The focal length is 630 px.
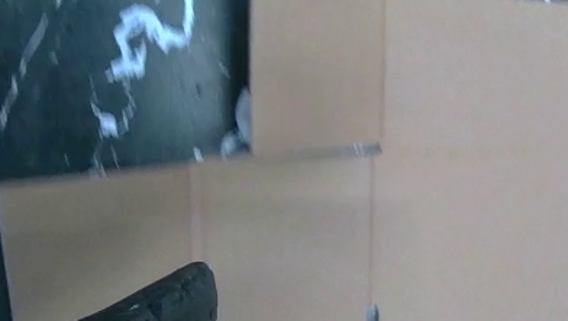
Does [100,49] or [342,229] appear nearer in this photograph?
[100,49]

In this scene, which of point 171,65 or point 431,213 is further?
point 431,213

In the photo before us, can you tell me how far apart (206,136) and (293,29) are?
46 mm

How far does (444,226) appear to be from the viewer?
24.0cm

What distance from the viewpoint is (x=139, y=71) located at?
0.21 meters

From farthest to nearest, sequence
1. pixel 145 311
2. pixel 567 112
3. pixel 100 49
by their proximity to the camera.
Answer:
pixel 567 112
pixel 100 49
pixel 145 311

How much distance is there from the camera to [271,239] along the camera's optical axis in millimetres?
225

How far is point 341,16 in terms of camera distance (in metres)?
0.22

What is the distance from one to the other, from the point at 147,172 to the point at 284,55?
0.06 meters

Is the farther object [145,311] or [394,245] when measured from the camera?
[394,245]

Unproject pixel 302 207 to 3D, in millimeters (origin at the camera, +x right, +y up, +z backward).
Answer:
(7, -17, -226)

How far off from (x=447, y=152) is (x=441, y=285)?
5.4cm

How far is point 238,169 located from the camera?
0.22m

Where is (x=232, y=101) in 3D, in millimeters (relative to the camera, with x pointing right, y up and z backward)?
(-16, 19, -216)

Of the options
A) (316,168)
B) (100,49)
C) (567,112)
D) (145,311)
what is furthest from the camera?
(567,112)

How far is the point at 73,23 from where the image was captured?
0.20 meters

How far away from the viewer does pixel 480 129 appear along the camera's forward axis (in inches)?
9.37

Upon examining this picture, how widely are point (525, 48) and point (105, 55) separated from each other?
15.2 centimetres

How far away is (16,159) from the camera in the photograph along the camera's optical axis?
0.20 m

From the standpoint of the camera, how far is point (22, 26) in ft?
0.65

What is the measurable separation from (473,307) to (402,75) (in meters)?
0.10

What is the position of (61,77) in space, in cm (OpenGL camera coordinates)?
(-6.4, 2.4, -20.3)

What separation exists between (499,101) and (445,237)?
58mm
